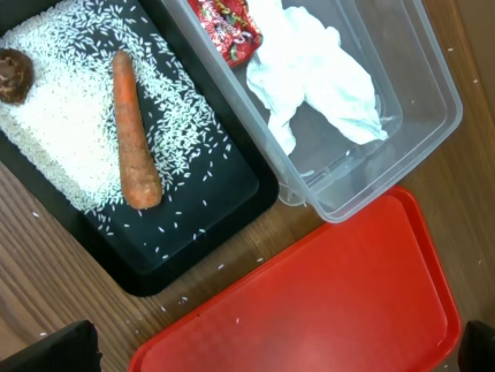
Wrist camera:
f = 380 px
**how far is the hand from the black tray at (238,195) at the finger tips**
0.326 m

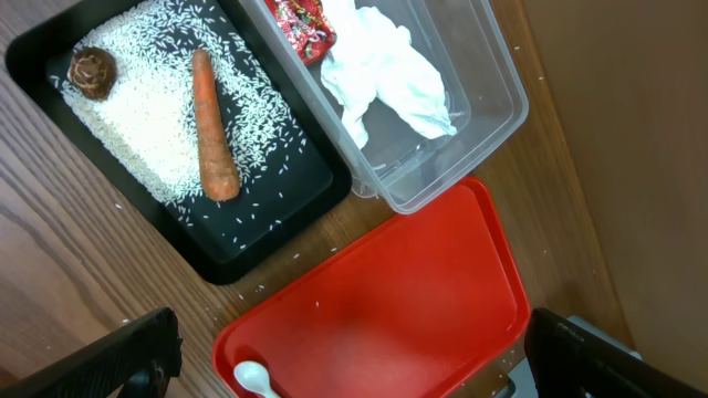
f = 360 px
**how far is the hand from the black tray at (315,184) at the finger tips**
0.327 m

